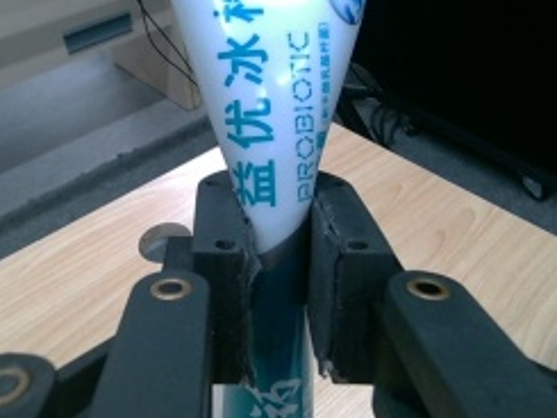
For my depth test, please say which of the white toothpaste tube near (273,48) and point (57,185) is the farther object. Reply in plain English.

Measured from the camera, the farther of the white toothpaste tube near (273,48) and point (57,185) is point (57,185).

Which sits closer to the camera, point (519,171) or point (292,214), in this frame? Reply in plain English.

Checking point (519,171) against point (292,214), the one with less depth is point (292,214).

How far is point (73,246) from where the picture was taken? Round it. Reply in plain English.

Point (73,246) is at a depth of 44 cm.

Need depth of point (278,330) from the camera. Round it. Reply in plain English.

Point (278,330) is at a depth of 10 cm.

Measure the straight-line distance from point (73,246) to the white toothpaste tube near (273,48). Round it. Reply in plain English.

The distance separating point (73,246) and the white toothpaste tube near (273,48) is roughly 41 cm.

Could you estimate how far point (487,332) is from the camera? Round it. Reply in plain English.

Measured from the camera, point (487,332) is 7 cm away.

Estimate how far from the lens point (396,371) is. Round it. Reply in plain English.

Point (396,371) has a depth from the camera of 8 cm.

